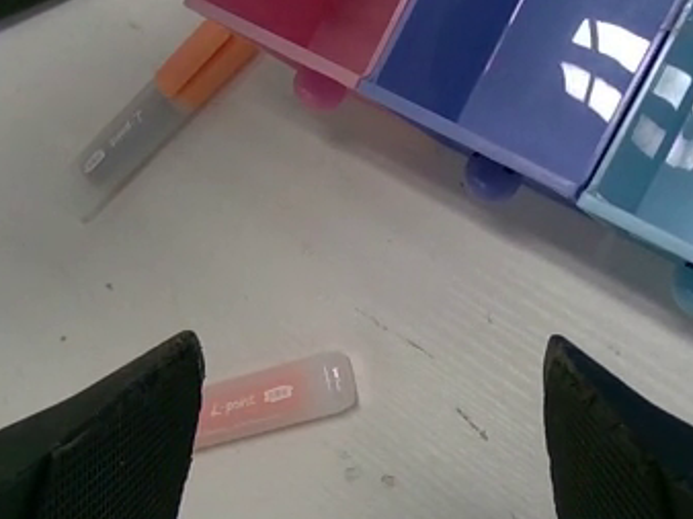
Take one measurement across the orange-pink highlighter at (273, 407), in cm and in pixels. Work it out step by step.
True span ~ 2.2 cm
Edges: (264, 373), (279, 428)
Span in pixels = sqrt((279 - 264)**2 + (428 - 373)**2) = 57 px
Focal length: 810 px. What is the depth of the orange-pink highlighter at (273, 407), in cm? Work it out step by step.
Distance = focal length * true span / span in pixels = 810 * 2.2 / 57 = 31.3 cm
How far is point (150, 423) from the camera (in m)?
0.118
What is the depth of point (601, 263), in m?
0.283
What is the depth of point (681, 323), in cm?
27.1
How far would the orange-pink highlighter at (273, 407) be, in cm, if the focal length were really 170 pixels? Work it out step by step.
Distance = focal length * true span / span in pixels = 170 * 2.2 / 57 = 6.6 cm
